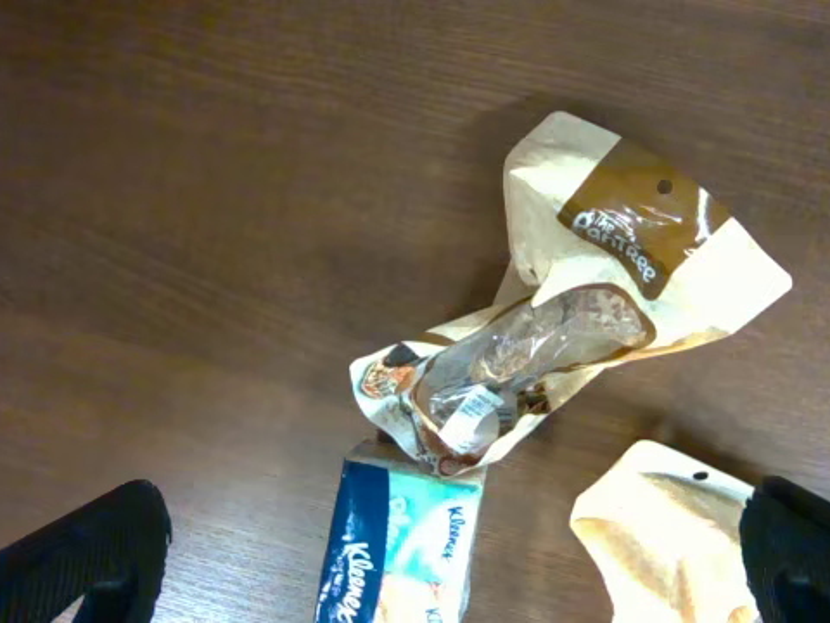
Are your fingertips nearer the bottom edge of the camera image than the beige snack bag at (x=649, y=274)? yes
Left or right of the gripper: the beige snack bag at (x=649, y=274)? right
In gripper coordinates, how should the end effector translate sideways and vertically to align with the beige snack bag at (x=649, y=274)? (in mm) right 93 mm, down 39 mm
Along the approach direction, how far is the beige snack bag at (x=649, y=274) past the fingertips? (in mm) 201 mm
